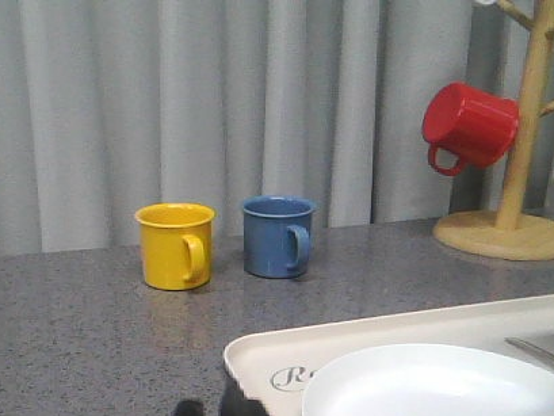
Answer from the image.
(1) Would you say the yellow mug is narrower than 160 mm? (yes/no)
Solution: Yes
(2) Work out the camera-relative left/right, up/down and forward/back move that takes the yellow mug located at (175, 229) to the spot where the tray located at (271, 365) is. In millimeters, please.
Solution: Right 81 mm, down 114 mm, back 116 mm
